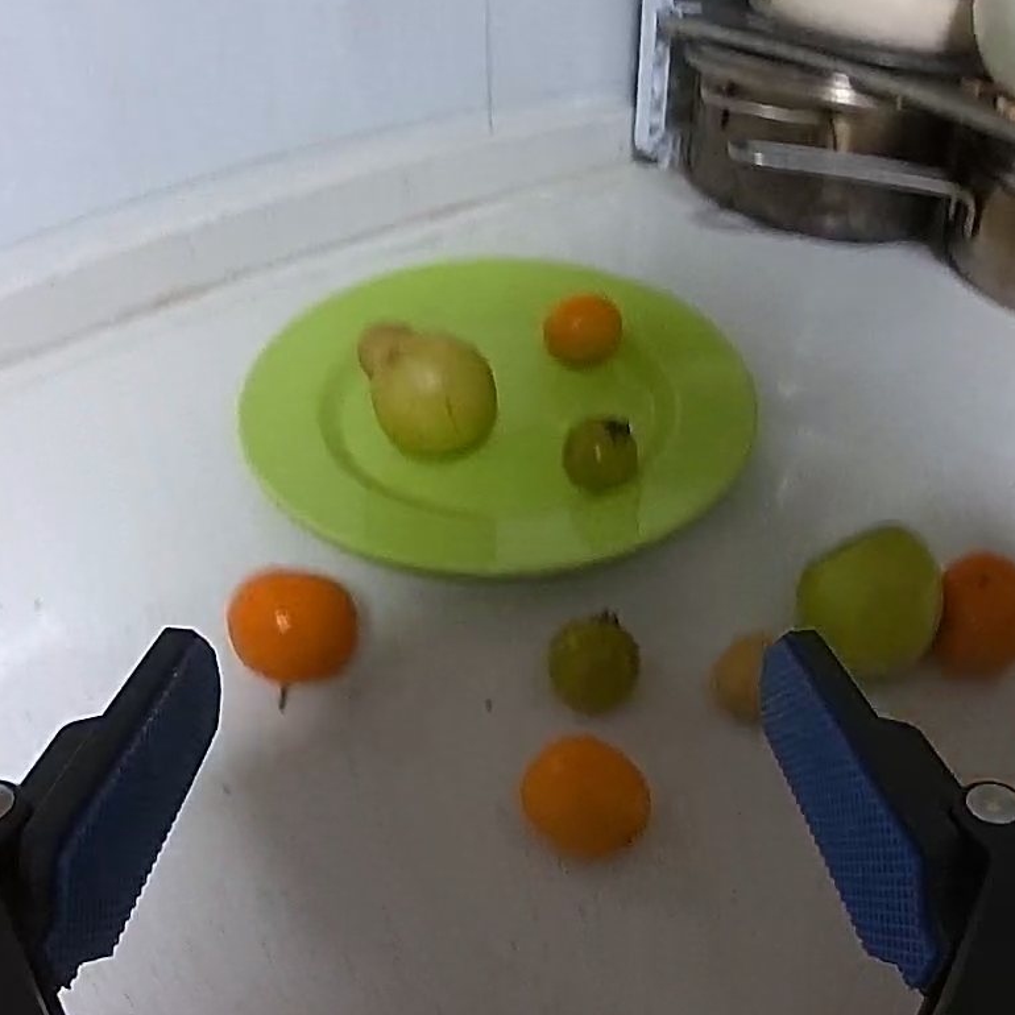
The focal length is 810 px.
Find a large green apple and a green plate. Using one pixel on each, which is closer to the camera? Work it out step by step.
Large green apple: pixel (875, 596), depth ≈ 22.2 cm
Green plate: pixel (501, 506), depth ≈ 30.6 cm
Comparison: 22.2 < 30.6
Closer to the camera: large green apple
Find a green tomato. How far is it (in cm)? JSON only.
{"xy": [597, 447], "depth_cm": 29.7}
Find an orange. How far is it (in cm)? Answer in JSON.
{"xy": [581, 792], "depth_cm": 19.2}
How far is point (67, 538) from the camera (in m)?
0.301
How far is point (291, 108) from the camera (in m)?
0.452
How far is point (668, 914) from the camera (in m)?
0.186
